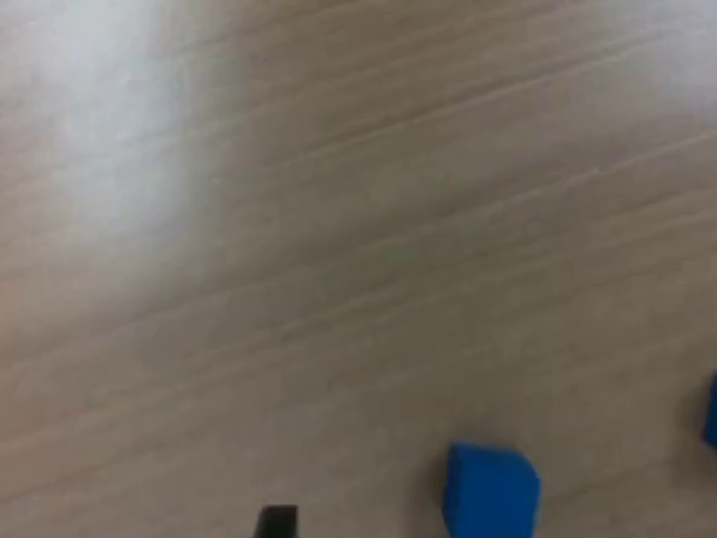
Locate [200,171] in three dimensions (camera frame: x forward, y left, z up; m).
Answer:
(0.261, 0.056, 0.035)

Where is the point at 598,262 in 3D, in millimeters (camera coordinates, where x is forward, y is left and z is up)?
(267, -87, 2)

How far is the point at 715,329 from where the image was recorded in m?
0.27

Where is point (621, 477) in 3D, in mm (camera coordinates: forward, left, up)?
(268, -95, -75)

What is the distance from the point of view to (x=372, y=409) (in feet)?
0.87

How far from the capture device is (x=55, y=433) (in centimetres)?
26.1

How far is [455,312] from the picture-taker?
26.5 centimetres

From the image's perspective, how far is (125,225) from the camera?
0.854 feet

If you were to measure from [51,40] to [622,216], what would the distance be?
21.1 cm

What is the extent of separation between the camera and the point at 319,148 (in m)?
0.26

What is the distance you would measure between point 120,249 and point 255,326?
2.15 inches

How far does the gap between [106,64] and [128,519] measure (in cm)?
16.0

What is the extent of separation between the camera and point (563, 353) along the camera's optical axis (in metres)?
0.27

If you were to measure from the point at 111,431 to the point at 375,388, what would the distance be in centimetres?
9.5

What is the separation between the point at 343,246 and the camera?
0.26m

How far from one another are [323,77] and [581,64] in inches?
3.64

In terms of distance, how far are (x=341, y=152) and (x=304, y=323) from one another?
63 millimetres

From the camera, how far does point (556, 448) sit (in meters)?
0.27
